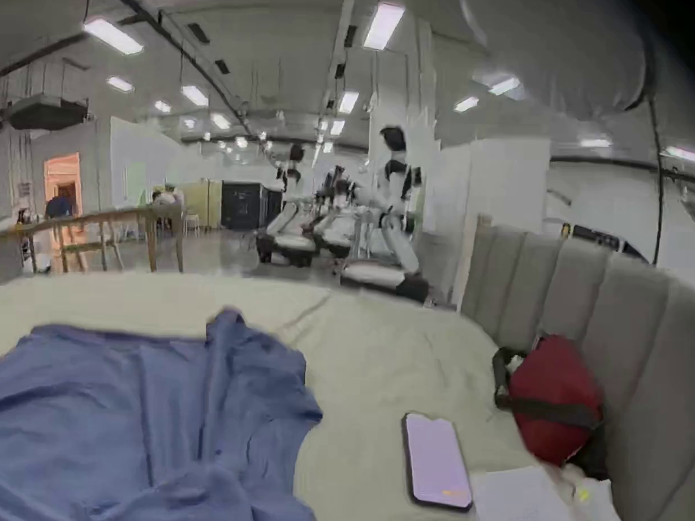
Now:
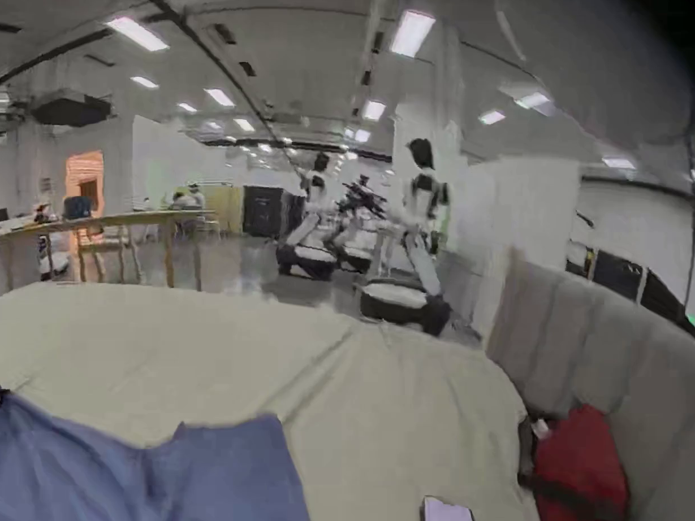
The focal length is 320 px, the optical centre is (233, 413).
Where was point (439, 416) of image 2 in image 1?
[414, 356]
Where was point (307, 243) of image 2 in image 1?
[287, 231]
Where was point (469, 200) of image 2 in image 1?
[443, 182]
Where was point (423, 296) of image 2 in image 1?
[401, 274]
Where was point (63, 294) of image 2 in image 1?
[51, 283]
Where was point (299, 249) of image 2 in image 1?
[279, 238]
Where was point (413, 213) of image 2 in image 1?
[387, 195]
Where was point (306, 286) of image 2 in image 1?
[286, 272]
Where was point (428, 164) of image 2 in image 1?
[401, 149]
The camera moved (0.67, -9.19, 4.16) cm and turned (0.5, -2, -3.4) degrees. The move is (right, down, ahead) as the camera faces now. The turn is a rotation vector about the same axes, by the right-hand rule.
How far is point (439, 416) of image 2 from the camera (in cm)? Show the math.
Match in image 1: (414, 356)
Lens distortion: too large to triangulate
Depth ≈ 51.1 cm
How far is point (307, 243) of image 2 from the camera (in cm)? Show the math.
Match in image 1: (287, 231)
Lens distortion: too large to triangulate
Depth ≈ 351.1 cm
